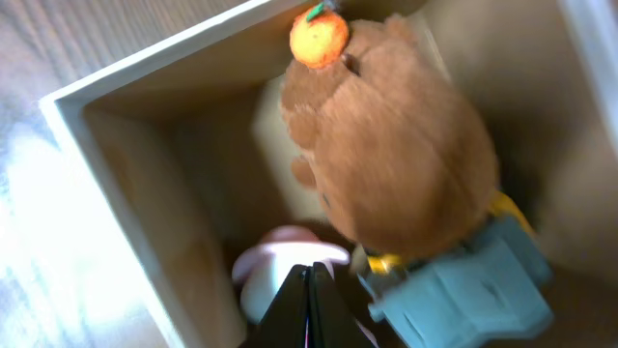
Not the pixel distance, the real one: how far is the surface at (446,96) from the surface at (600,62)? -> 6 cm
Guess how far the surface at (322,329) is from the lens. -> 6 cm
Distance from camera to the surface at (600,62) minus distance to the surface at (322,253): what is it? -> -5 cm
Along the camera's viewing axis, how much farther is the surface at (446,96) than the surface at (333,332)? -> 5 cm
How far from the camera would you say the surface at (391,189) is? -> 11 cm
